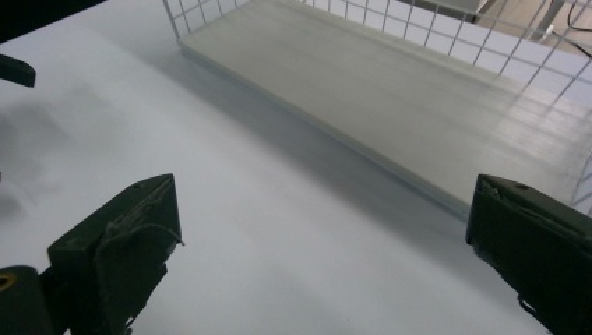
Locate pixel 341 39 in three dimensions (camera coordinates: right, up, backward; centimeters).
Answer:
(5.0, 13.9, -33.0)

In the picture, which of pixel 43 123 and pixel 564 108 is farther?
pixel 43 123

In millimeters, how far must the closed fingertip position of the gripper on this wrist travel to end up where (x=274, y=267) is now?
111

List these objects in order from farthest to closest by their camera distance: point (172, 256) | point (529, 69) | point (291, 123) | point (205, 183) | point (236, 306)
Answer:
point (529, 69) → point (291, 123) → point (205, 183) → point (172, 256) → point (236, 306)

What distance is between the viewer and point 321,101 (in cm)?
27.3

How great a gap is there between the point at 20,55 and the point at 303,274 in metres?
0.429

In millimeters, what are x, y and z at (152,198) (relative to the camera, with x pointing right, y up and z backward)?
(-36, -8, -77)

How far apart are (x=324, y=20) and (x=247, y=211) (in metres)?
0.252

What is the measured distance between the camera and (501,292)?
7.32 inches

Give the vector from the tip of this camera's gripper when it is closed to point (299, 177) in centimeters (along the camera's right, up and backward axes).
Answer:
(-0.6, -0.2, -13.1)

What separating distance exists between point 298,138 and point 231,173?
65 mm

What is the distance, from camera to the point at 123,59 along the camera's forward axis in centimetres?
35.1

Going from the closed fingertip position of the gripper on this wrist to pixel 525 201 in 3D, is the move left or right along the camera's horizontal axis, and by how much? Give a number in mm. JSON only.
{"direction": "right", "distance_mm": 47}

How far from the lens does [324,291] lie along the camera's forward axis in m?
0.192

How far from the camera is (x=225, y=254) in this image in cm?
20.9

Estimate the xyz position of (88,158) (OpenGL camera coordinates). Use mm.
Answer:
(-183, 8, -266)

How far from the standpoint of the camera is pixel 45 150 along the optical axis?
10.78 inches

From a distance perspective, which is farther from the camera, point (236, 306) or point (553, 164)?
point (553, 164)

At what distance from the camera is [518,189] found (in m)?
0.079

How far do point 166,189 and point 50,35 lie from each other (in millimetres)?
450

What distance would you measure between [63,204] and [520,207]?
29.2 cm

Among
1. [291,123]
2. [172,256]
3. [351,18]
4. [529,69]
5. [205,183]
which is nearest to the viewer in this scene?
[172,256]

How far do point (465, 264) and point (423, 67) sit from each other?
0.189m

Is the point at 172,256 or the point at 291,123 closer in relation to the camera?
the point at 172,256

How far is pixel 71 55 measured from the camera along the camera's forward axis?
14.19 inches

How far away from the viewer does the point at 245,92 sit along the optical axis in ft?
1.005

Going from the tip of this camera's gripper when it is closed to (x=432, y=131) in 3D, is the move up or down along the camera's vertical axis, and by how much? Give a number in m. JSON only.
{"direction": "up", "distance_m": 0.035}
